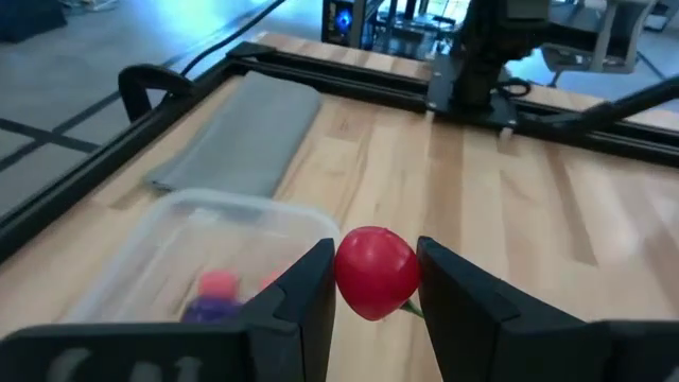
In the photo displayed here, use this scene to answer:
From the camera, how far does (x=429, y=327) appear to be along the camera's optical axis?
93 millimetres

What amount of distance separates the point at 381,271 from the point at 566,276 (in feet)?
0.988

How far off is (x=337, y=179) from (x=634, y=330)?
34.8cm

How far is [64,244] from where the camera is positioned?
28.8 cm

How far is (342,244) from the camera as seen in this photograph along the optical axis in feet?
0.319

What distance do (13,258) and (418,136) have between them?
1.411 ft

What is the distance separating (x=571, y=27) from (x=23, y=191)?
109.50 inches

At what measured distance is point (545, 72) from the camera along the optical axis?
86.56 inches

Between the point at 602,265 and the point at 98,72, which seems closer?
the point at 602,265

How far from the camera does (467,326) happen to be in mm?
70

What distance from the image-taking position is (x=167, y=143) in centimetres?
39.8

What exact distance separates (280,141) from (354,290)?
0.329 m

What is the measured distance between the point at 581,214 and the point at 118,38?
135.21 inches

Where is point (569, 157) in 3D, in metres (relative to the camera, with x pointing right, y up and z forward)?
(0.302, 0.049, 0.454)

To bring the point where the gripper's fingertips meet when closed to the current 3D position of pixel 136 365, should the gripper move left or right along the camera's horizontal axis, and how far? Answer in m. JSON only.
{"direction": "left", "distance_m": 0.032}

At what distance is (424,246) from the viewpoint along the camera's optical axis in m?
0.099

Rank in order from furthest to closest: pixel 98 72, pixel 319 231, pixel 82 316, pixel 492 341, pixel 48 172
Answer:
pixel 98 72, pixel 48 172, pixel 319 231, pixel 82 316, pixel 492 341

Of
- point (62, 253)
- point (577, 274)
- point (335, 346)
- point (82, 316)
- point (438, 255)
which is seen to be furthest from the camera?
point (577, 274)

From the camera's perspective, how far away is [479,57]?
435 millimetres

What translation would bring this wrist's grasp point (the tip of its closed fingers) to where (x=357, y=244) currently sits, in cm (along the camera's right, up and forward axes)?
(-0.6, 0.6, -1.7)

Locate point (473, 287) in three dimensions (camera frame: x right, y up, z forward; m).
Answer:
(0.027, -0.019, 0.071)

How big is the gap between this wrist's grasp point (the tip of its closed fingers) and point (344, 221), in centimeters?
22.8

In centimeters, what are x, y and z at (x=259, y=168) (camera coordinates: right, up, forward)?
(-8.9, 2.8, 36.6)

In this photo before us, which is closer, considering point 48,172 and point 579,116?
point 579,116

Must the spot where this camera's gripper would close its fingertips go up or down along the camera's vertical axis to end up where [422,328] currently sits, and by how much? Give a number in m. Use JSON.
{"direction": "down", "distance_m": 0.084}

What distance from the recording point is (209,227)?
0.316m

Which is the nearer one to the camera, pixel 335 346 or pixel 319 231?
pixel 319 231
